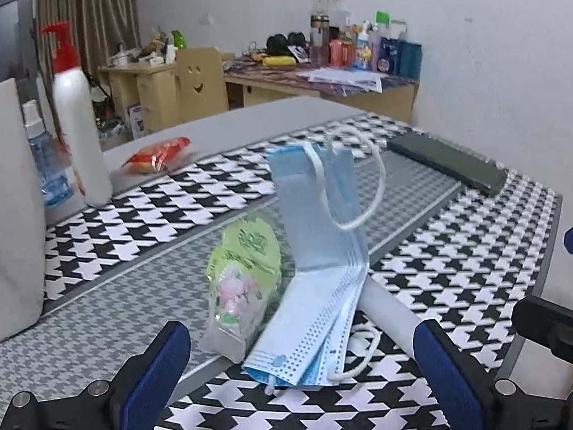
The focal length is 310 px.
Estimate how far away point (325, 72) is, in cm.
91.9
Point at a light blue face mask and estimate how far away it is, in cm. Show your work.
Position in the image: (299, 349)
Opposite edges: (307, 386), (336, 149)
Size in pixels = √((336 − 307)² + (386 − 149)²) = 239 px
True size ≈ 11.2 cm
Depth = focal length × true size ÷ size in pixels = 310 × 11.2 ÷ 239 = 14.5 cm
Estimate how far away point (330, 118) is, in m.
0.499
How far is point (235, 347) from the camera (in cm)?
13.9
